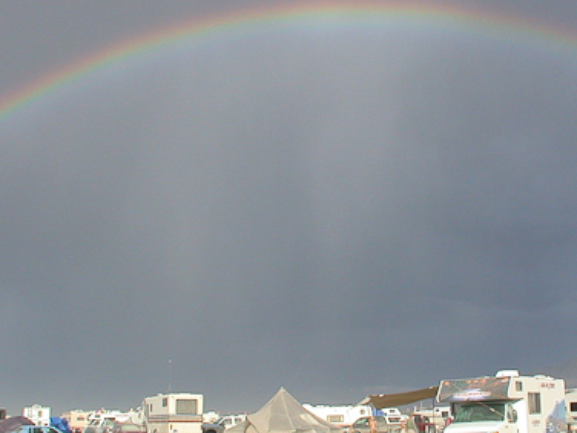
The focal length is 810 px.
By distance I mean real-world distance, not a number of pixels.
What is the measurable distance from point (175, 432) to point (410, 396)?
17.9 m

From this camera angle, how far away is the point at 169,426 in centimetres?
5411

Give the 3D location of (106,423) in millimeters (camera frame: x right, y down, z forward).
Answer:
(-17093, 19614, 78604)

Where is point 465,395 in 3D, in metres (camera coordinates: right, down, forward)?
(6.76, 6.84, 30.57)

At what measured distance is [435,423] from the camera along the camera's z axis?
2174 inches

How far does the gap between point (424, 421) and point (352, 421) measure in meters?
10.7

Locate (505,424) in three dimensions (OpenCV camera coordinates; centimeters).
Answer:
(786, 756, 2895)

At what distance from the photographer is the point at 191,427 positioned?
5448cm

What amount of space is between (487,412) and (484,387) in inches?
39.4

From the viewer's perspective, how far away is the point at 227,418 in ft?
247

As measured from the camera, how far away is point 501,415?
29516 millimetres

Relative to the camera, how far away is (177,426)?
54.1 meters

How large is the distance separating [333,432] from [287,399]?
104 inches

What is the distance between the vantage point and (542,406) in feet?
104

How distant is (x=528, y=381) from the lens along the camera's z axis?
30.4m

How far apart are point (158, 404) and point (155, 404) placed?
397 mm

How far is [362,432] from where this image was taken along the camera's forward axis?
56.6 meters
